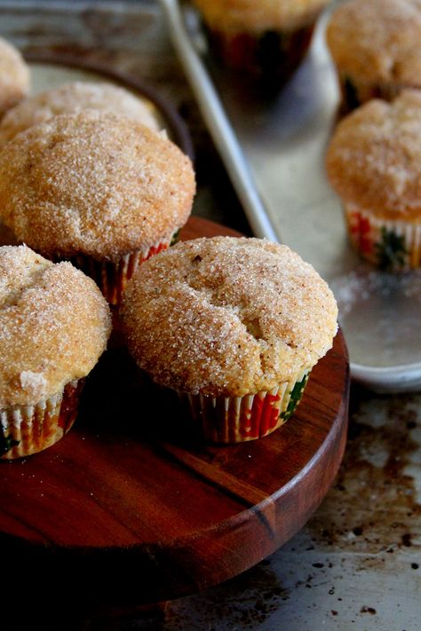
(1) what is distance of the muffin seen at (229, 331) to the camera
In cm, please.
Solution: 42.3 cm.
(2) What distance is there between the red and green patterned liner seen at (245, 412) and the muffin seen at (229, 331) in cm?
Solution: 3.2 cm.
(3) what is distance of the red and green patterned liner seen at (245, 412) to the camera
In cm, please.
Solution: 43.5 cm.
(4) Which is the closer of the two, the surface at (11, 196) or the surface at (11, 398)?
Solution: The surface at (11, 398).
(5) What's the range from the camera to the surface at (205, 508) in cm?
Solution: 42.0 cm.
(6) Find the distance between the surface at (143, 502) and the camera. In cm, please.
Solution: 42.1 cm.
